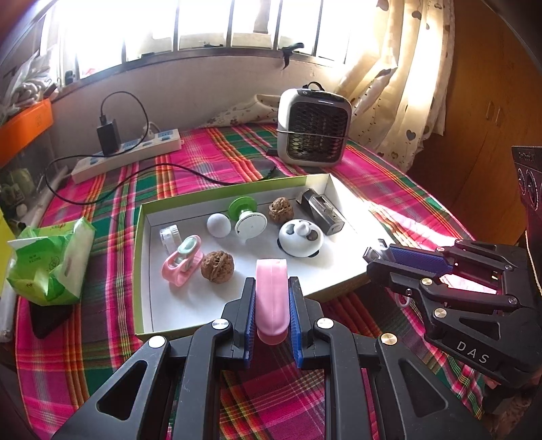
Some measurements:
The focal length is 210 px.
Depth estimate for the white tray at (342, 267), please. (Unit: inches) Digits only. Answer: 8.0
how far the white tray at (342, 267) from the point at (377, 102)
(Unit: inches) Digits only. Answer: 29.7
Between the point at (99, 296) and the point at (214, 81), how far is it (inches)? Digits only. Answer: 21.1
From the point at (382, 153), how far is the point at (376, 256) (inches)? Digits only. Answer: 34.3
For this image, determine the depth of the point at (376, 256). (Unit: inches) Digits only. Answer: 5.5
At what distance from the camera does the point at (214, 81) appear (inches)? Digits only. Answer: 17.0
